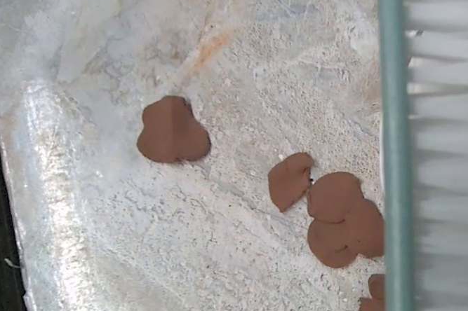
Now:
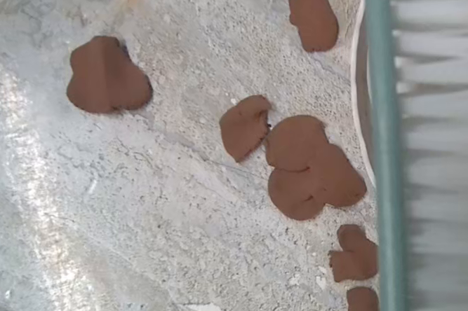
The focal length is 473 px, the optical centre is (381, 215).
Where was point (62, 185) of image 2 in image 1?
[126, 225]
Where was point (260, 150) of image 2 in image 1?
[302, 202]
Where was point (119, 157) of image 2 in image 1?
[177, 203]
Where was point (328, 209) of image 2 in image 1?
[360, 258]
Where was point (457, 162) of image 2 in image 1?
moved
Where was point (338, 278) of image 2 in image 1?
out of view
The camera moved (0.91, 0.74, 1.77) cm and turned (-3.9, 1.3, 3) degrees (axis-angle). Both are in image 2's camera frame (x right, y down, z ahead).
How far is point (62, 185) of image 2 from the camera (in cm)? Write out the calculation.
Match in image 1: (126, 225)
Lens distortion: small
With the camera's turn undone = (126, 225) rotated by (3.9, -1.3, -3) degrees = (112, 207)
Parallax in x = 112 - 62 = 50 px
Pixels from centre = 112 - 381 = -269 px
Depth = (focal length * move right - pixels from centre * move ahead) / parallax = (473 * 0.91 - (-269) * 1.77) / 50 = (430.43 - (-476.13)) / 50 = 906.56 / 50 = 18.1 cm
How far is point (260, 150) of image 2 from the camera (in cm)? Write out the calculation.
Match in image 1: (302, 202)
Lens distortion: small
With the camera's turn undone = (302, 202) rotated by (3.9, -1.3, -3) degrees = (289, 174)
Parallax in x = 289 - 260 = 29 px
Pixels from centre = 289 - 381 = -92 px
Depth = (focal length * move right - pixels from centre * move ahead) / parallax = (473 * 0.91 - (-92) * 1.77) / 29 = (430.43 - (-162.84)) / 29 = 593.27 / 29 = 20.5 cm
